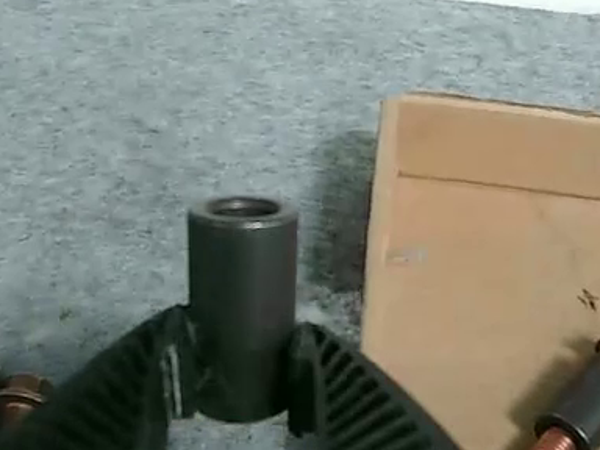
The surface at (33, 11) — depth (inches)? Estimated at 15.7 inches.
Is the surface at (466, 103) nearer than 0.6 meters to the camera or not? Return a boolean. true
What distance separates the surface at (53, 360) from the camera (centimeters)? Approximately 23.4 centimeters.
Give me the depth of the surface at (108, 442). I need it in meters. Somewhere near 0.093 meters.
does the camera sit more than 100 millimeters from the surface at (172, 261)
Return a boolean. true
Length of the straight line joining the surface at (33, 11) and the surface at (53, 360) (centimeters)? Estimated: 24.5 centimeters.
